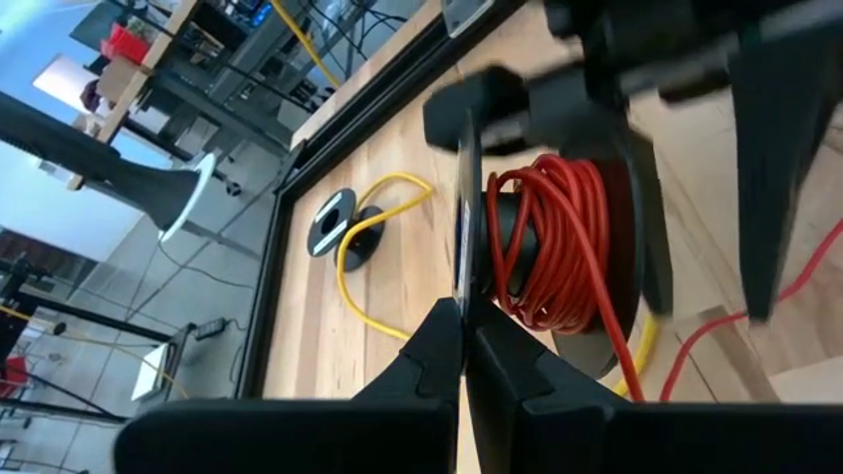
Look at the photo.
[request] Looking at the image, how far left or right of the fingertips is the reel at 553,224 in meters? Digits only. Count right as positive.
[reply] +0.021
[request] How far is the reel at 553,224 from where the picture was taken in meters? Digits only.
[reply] 0.103
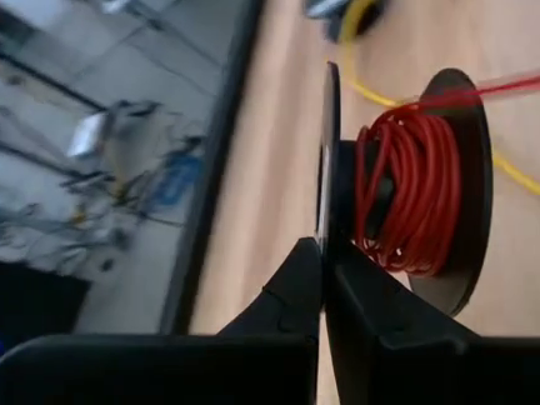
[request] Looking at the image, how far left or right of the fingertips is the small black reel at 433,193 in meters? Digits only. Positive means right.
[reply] +0.027
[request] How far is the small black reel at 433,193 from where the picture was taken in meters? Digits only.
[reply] 0.103
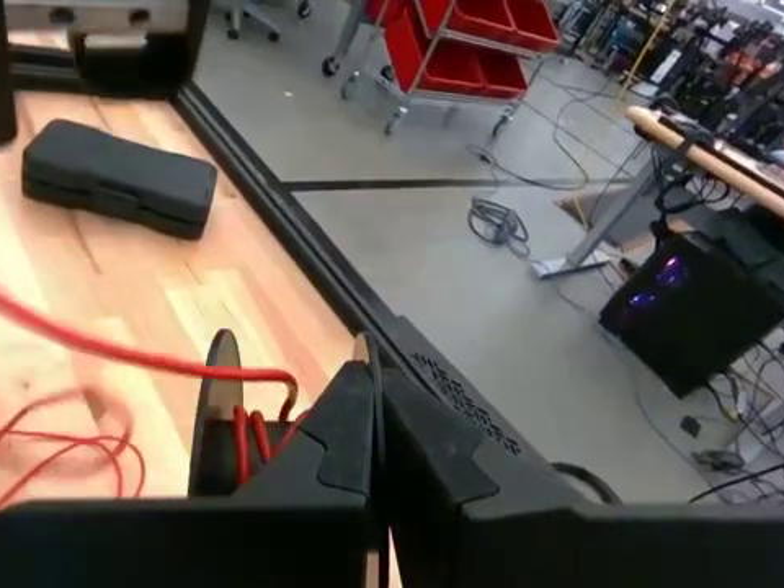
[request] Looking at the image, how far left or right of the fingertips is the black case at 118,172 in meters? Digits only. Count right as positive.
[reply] -0.190
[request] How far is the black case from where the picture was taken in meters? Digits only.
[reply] 0.458
